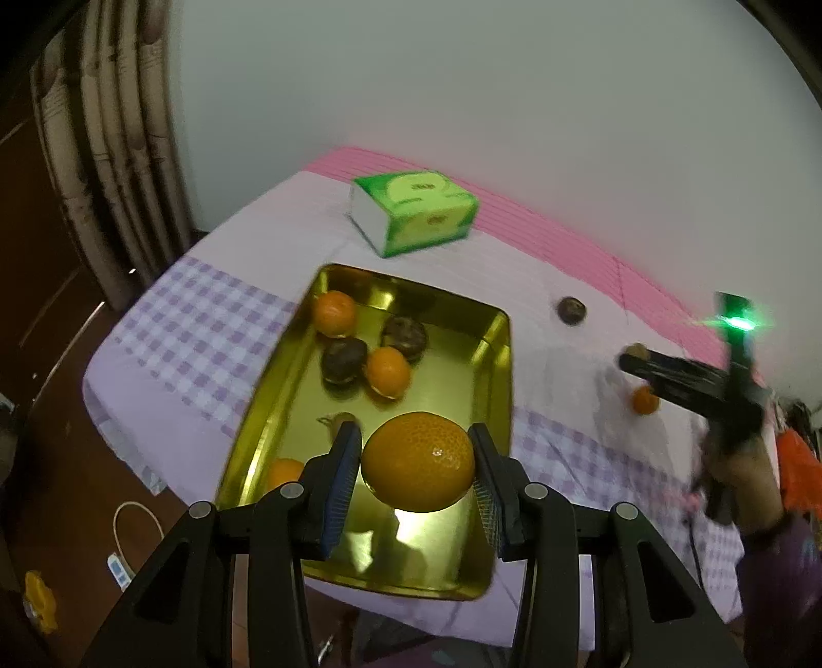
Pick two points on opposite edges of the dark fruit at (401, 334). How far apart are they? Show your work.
Physical size ≈ 4.1 cm
Endpoints: (383, 325), (426, 347)
Apparent size = √((426 − 383)² + (347 − 325)²) = 48 px
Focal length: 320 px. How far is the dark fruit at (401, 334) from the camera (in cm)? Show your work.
Depth = focal length × physical size ÷ apparent size = 320 × 4.1 ÷ 48 = 27.3 cm
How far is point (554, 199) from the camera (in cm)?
47.9
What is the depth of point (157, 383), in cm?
21.9
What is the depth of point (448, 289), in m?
0.348
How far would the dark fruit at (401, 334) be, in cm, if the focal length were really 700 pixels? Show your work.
Depth = focal length × physical size ÷ apparent size = 700 × 4.1 ÷ 48 = 59.8 cm
